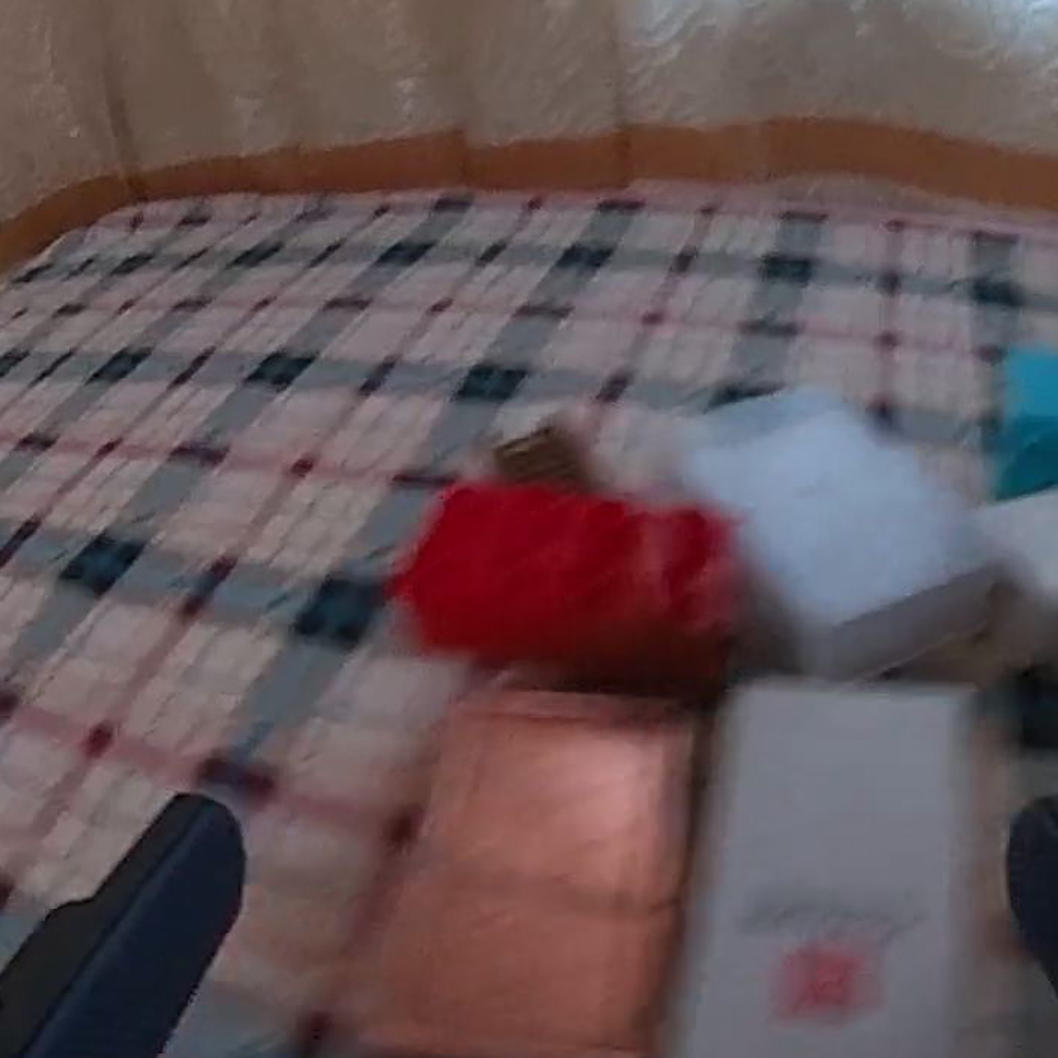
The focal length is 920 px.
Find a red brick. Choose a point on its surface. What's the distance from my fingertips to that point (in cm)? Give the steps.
Where the fingertips would meet: pixel (620, 781), depth ≈ 13.1 cm
Red brick: pixel (562, 568), depth ≈ 17.0 cm
Ahead = object depth - fingertip depth = 17.0 - 13.1 = 3.9 cm
Right of the fingertips ≈ -1.1 cm
Down from the fingertips ≈ -3.0 cm
Distance = √(ahead² + right² + down²) = √(3.9² + (-1.1)² + (-3.0)²) = 5.0 cm
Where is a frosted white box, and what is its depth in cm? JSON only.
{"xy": [829, 529], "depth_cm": 19.5}
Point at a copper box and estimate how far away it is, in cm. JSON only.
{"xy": [537, 874], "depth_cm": 14.3}
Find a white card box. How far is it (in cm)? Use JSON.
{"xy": [823, 920], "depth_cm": 12.3}
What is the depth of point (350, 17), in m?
0.396
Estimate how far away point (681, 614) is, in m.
0.164
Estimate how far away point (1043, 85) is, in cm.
34.9
